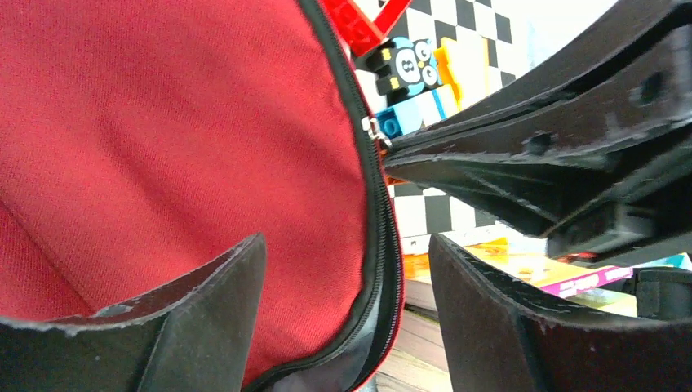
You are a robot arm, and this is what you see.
Please tell me the depth of point (299, 49) as seen from the camera. The distance between the lens and point (299, 49) is 156 mm.
Is point (243, 320) less than 85 mm away from where the picture was taken? No
Estimate how far from the lens point (466, 99) is. The camera is separated from point (466, 99) by 342 mm.
Not the pixel distance, the real one: how far is point (523, 326) from point (466, 99)? The 3D distance between point (523, 326) and point (466, 99) comes to 310 mm.
